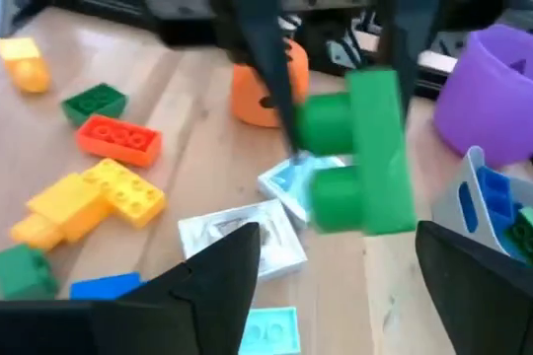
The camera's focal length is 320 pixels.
[request] Which side of the green plastic two-stud brick at (349, 121) is the blue brick at (109, 287) not on, left or right?
[reply] right
[request] If this were one lens of a stereo pair, which would show the larger disparity between left and right images: the green plastic two-stud brick at (349, 121) or the blue brick at (109, 287)?
[reply] the green plastic two-stud brick
[request] Seen from the camera, which direction should I sweep my arm to get from the blue brick at (109, 287) over to the green plastic two-stud brick at (349, 121): left or right?
[reply] right
[request] Using a heat-style depth colormap where near is light and far is dark, would the green plastic two-stud brick at (349, 121) or the blue brick at (109, 287) be the lighter patch? Answer the green plastic two-stud brick at (349, 121) or the blue brick at (109, 287).
[reply] the green plastic two-stud brick
